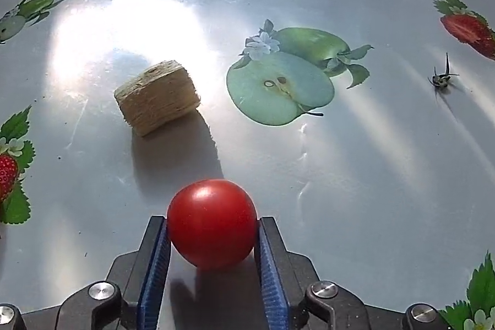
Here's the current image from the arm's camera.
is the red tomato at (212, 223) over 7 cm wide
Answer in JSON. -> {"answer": false}
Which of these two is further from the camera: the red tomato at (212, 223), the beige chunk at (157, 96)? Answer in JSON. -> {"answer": "beige chunk"}
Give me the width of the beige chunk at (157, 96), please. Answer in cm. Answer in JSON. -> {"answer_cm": 3.7}
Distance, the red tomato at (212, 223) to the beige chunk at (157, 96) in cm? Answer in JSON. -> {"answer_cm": 7.5}
